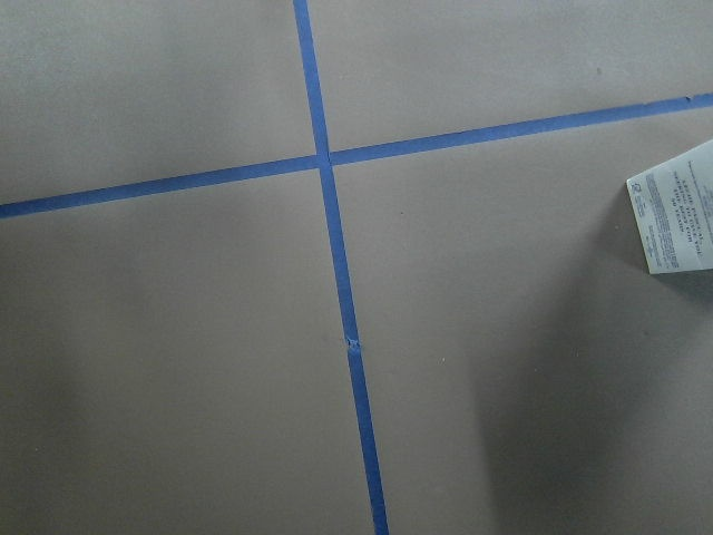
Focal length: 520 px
Q1. From the camera, how far is pixel (355, 351)? I need it in inches. A rough figure will do. Format: JSON
A1. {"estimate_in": 15}

Q2. depth from camera for pixel (700, 428)
I need it in inches. A rough figure will do. Format: JSON
A2. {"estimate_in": 14}

Q3. In this picture, how far from the camera is pixel (123, 357)? I need it in inches. A rough figure will do. Format: JSON
A3. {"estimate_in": 15}

